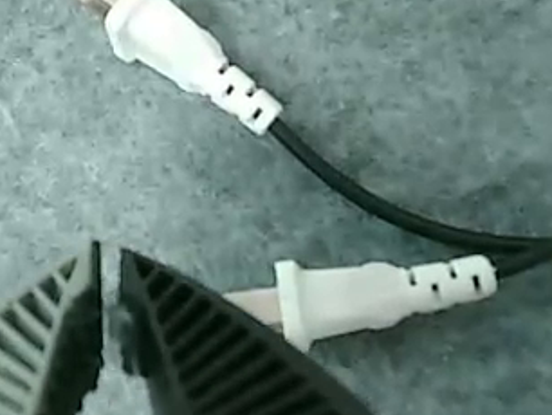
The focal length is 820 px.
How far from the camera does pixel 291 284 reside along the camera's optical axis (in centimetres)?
13.1

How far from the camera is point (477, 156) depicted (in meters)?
0.148

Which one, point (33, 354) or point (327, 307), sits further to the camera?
point (327, 307)

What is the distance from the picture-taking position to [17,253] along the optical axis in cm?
15.2

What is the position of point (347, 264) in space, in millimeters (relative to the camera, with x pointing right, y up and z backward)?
(12, -10, -149)

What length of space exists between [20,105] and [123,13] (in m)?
0.030

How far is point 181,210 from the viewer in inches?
5.95

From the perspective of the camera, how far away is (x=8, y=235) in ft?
0.500

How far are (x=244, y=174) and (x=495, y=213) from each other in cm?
4.4

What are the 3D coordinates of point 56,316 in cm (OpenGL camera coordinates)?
(-2.7, -1.4, -10.2)

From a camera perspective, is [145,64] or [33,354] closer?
[33,354]

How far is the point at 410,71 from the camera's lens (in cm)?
15.0

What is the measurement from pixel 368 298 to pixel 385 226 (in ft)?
0.068

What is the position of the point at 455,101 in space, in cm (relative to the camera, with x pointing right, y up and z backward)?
(3.2, 1.9, -14.9)

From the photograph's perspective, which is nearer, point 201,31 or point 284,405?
point 284,405

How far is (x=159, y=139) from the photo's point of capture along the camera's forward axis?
5.97 inches

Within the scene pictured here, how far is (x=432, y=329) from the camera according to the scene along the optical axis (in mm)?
147

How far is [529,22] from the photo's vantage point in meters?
0.149

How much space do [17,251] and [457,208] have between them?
0.081 m
